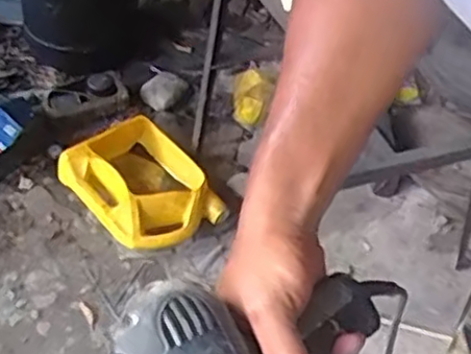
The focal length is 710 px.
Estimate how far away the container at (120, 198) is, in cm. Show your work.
Endpoints: (91, 136), (187, 239)
True size ≈ 28.2 cm
Size in pixels = sqrt((187 - 91)^2 + (239 - 136)^2) = 141 px
Depth = focal length * true size / size in pixels = 710 * 28.2 / 141 = 142.0 cm
